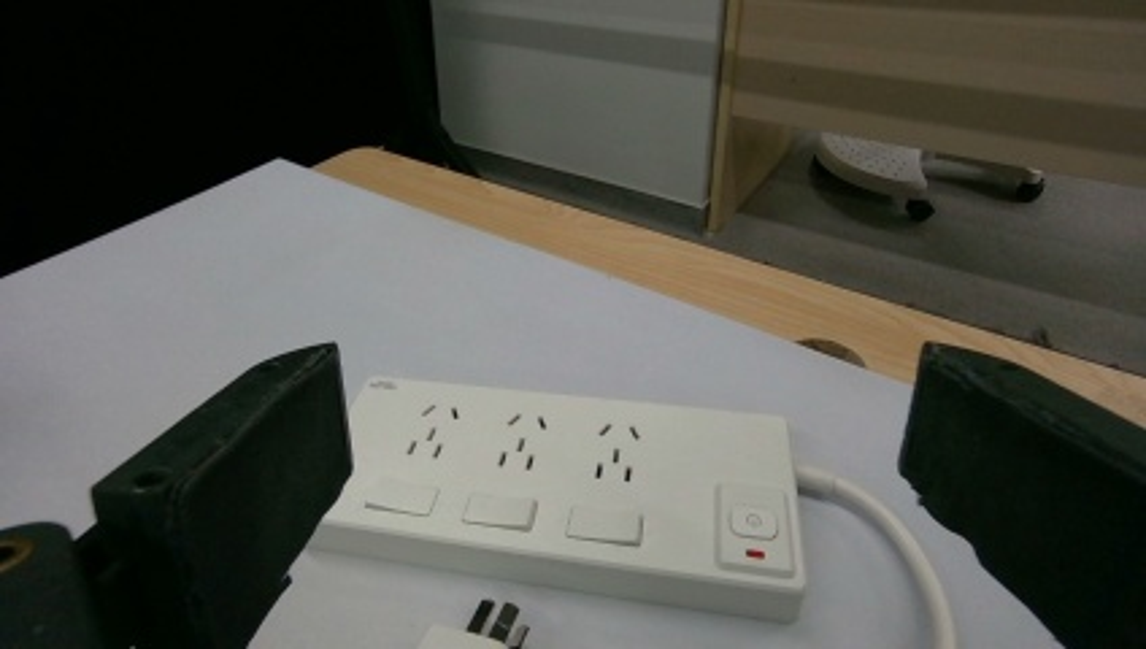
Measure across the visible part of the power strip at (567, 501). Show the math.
Actual size ≈ 8.7 cm
Opposite edges: (555, 585), (583, 397)
Size in pixels = sqrt((583 - 555)^2 + (585 - 397)^2) = 190 px
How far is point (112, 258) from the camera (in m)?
0.474
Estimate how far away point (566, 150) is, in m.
1.727
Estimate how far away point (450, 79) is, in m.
1.834
